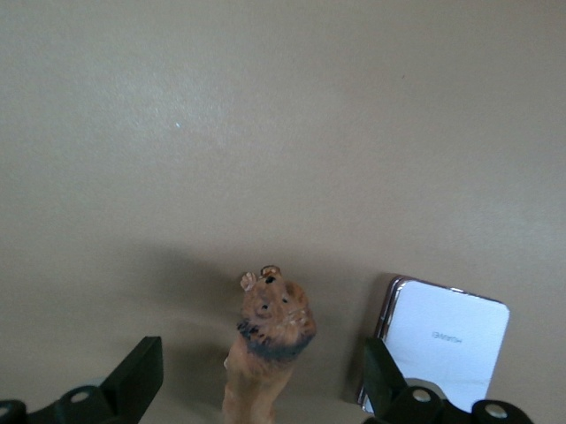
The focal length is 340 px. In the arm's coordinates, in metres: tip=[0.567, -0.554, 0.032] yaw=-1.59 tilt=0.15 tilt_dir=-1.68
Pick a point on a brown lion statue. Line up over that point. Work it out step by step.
Brown lion statue: at (270, 340)
Going straight down, the gripper lands at: (264, 345)
Gap right in the image ≈ 0.001 m
Gap up in the image ≈ 0.014 m
Image right, in the arm's axes = (cos(yaw), sin(yaw)) = (cos(-1.59), sin(-1.59)) = (-0.019, -1.000)
Image up, in the arm's axes = (-sin(yaw), cos(yaw)) = (1.000, -0.019)
Move = gap right × image right + gap up × image up = 0.001 × (-0.019, -1.000) + 0.014 × (1.000, -0.019) = (0.014, -0.001) m
New position = tip + move = (0.567, -0.554) + (0.014, -0.001) = (0.581, -0.555) m
Length of the move = √(0.014² + (-0.001)²) = 0.014 m
Lined up before moving (within 0.02 m)? 0.014 < 0.02, so yes
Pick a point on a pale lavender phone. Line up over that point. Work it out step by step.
Pale lavender phone: at (442, 340)
Going straight down, the gripper lands at: (264, 345)
Gap right in the image ≈ 0.107 m
Gap up in the image ≈ -0.018 m
Image right, in the arm's axes = (cos(yaw), sin(yaw)) = (cos(-1.59), sin(-1.59)) = (-0.019, -1.000)
Image up, in the arm's axes = (-sin(yaw), cos(yaw)) = (1.000, -0.019)
Move = gap right × image right + gap up × image up = 0.107 × (-0.019, -1.000) + (-0.018) × (1.000, -0.019) = (-0.020, -0.107) m
New position = tip + move = (0.567, -0.554) + (-0.020, -0.107) = (0.547, -0.661) m
Length of the move = √((-0.020)² + (-0.107)²) = 0.109 m
Lined up before moving (within 0.02 m)? 0.109 ≥ 0.02, so no
